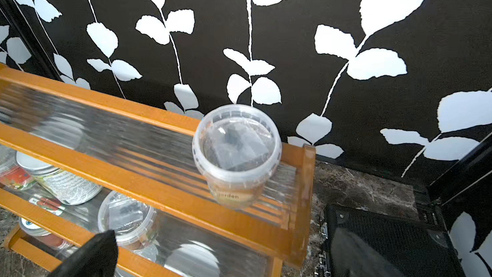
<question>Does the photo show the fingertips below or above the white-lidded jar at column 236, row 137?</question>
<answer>Below</answer>
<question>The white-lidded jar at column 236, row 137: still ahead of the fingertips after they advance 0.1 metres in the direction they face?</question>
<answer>No</answer>
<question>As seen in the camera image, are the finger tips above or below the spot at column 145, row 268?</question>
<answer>Above</answer>
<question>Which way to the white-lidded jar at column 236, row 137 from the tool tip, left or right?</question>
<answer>Right</answer>
